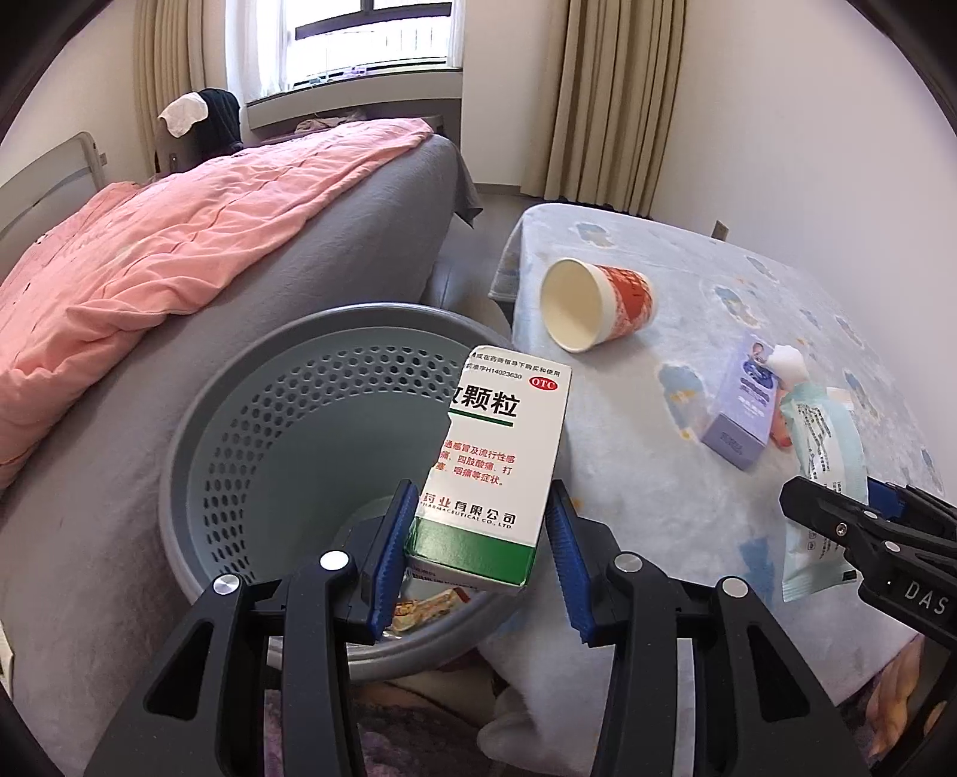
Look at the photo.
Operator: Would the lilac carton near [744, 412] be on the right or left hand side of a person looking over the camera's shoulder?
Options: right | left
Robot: right
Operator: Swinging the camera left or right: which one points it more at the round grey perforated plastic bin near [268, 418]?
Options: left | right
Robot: left
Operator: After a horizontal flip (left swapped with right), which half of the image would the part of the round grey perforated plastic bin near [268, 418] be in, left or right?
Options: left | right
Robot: right
